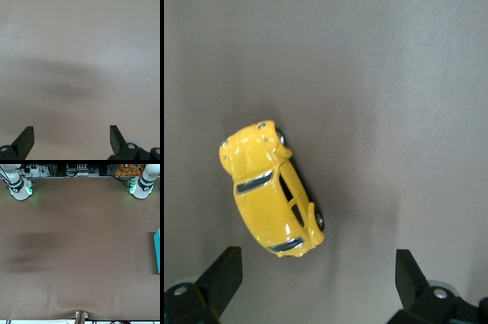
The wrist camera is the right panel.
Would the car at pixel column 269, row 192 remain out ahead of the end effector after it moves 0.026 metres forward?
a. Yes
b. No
b

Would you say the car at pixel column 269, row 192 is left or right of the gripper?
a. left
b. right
a

